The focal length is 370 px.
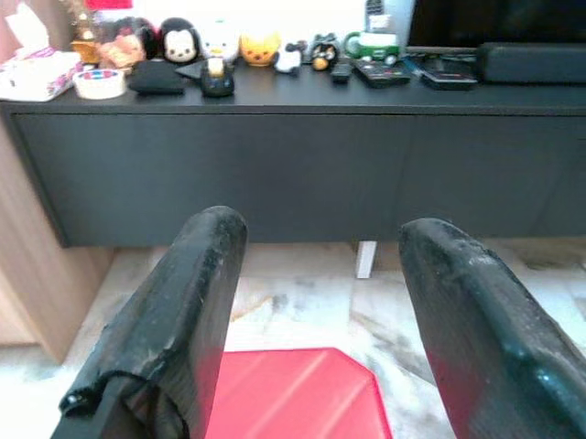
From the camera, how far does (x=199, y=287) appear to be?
0.063 metres

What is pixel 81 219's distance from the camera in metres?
0.852

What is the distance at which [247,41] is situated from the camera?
94.8cm

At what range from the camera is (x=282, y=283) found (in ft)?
3.723

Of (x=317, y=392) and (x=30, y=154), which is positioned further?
(x=30, y=154)

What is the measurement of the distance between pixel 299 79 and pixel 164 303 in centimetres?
88.6

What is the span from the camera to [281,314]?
1.035 meters

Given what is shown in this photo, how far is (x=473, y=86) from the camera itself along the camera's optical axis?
33.66 inches

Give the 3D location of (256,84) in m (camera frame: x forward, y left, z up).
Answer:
(0.837, 0.076, 0.293)

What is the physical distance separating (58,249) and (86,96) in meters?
0.379

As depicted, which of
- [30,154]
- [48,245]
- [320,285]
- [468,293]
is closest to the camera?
[468,293]

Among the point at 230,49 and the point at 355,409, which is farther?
the point at 230,49

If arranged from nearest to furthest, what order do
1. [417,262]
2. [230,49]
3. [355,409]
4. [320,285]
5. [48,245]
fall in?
[417,262] < [355,409] < [48,245] < [230,49] < [320,285]

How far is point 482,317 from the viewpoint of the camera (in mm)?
61

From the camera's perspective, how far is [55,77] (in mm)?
720

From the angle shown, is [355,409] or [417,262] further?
[355,409]

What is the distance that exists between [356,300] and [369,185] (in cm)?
39.3

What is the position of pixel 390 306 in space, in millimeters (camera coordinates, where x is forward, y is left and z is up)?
(1065, -289, -270)

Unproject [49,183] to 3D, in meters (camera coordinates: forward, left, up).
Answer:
(0.793, 0.517, 0.065)

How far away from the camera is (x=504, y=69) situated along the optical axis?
2.903 feet

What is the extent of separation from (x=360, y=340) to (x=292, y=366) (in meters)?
0.612

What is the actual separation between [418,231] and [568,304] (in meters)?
1.297

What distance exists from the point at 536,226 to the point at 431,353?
1077 millimetres
